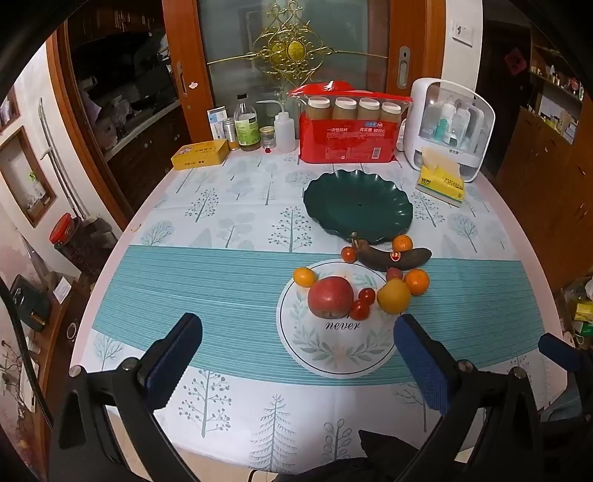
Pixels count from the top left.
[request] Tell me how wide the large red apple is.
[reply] 64 mm
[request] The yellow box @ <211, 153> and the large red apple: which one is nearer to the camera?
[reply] The large red apple
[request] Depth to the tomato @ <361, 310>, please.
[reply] 311 mm
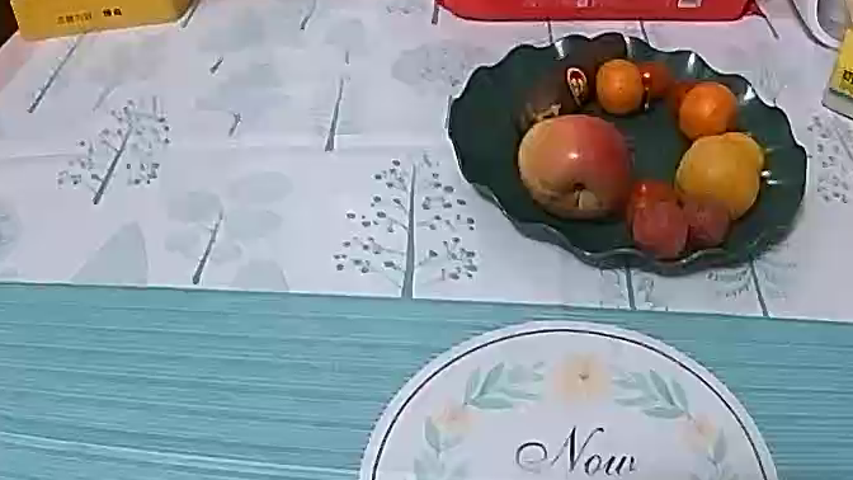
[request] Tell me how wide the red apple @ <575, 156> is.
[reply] 65 mm
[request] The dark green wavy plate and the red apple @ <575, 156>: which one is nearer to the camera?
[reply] The red apple
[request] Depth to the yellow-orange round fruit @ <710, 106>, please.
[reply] 480 mm
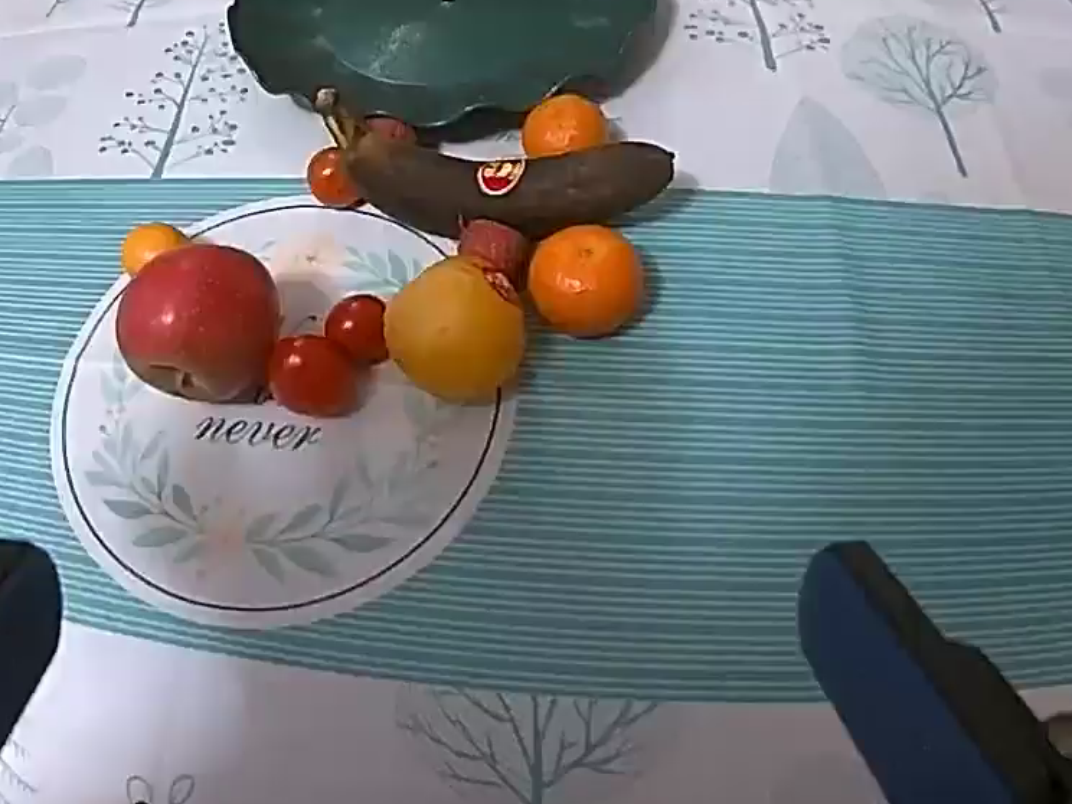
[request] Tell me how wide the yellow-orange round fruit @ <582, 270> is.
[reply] 46 mm
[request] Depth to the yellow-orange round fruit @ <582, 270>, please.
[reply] 337 mm
